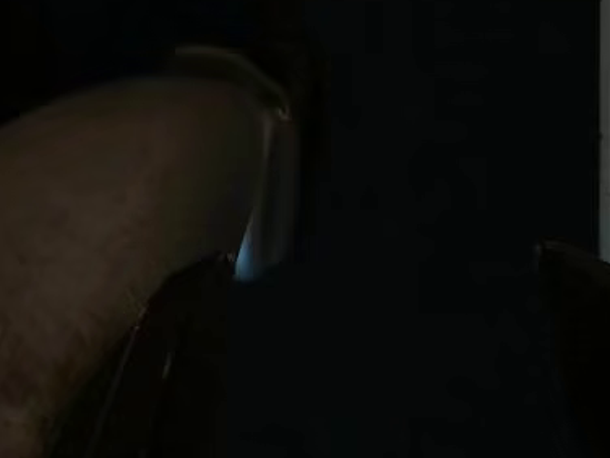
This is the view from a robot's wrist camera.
Question: What depth would a depth sensor at the camera report for the surface at 111,421? Report lengths in millimeters. A rough figure will do.
Answer: 71 millimeters

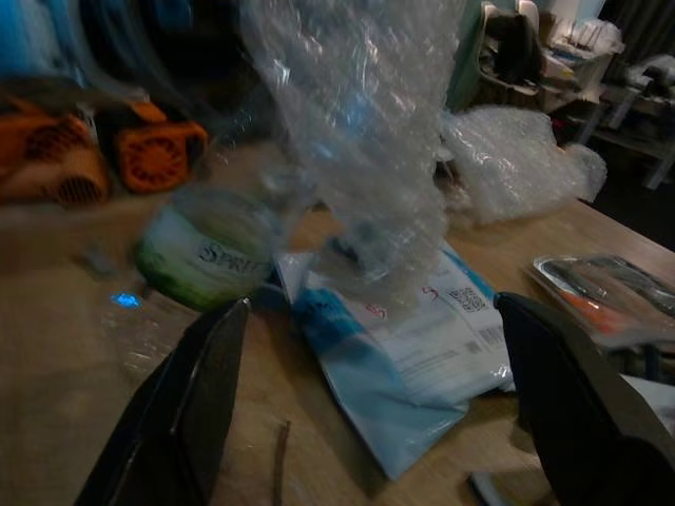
Question: What depth would a depth sensor at the camera report for the surface at 205,382? Report lengths in millimeters. A rough figure will do.
Answer: 77 millimeters

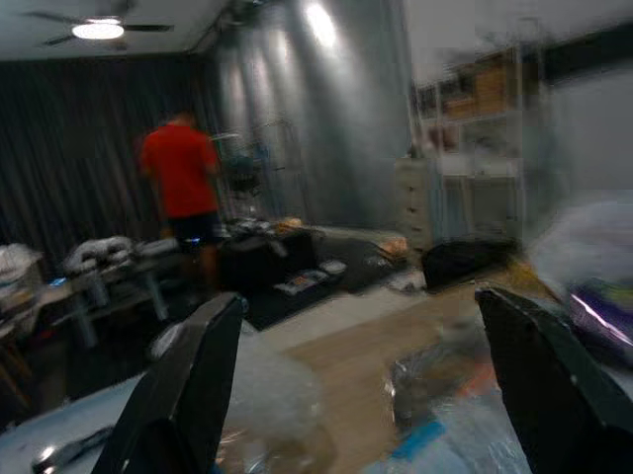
Question: What depth would a depth sensor at the camera report for the surface at 133,423? Report lengths in millimeters. A rough figure will do.
Answer: 64 millimeters

